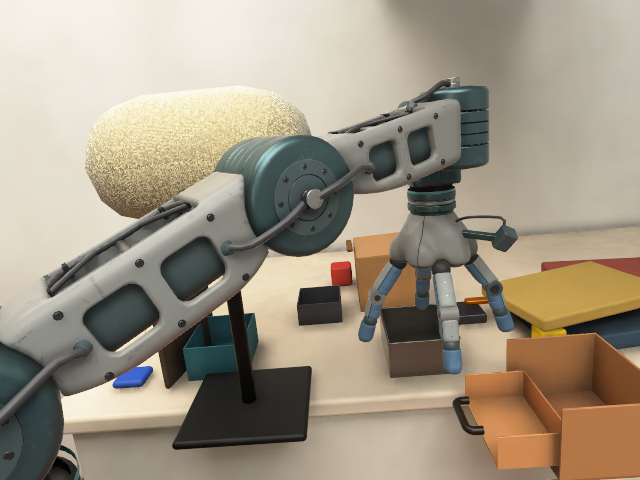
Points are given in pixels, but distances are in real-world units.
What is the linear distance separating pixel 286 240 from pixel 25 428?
200 millimetres

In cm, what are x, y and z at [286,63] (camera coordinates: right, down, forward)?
(-9.6, -50.4, 132.5)

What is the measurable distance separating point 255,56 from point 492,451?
1.161m

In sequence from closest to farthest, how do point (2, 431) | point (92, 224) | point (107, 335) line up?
point (2, 431) → point (107, 335) → point (92, 224)

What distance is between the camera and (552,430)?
552 millimetres

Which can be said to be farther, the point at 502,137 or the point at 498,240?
the point at 502,137

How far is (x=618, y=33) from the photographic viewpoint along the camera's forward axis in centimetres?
128.6

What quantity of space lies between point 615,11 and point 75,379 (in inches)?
60.95

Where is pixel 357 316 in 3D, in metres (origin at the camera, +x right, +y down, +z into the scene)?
(0.078, 0.160, 0.971)

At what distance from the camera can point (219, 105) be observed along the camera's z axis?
48.5cm

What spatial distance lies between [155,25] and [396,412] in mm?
1202

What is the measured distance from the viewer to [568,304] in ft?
2.451

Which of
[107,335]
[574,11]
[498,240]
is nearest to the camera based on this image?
[107,335]

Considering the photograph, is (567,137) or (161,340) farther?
(567,137)

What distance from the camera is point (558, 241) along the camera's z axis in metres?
1.342

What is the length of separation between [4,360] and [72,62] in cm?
133.3

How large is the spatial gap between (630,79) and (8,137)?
1.823 meters

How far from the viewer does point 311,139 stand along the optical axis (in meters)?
0.353

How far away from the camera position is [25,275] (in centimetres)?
150.7

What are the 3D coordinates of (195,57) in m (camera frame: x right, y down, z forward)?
(-0.356, -0.521, 1.327)

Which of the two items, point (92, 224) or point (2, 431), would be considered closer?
point (2, 431)

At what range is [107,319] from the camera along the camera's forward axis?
0.310m

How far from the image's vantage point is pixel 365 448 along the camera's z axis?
733 millimetres
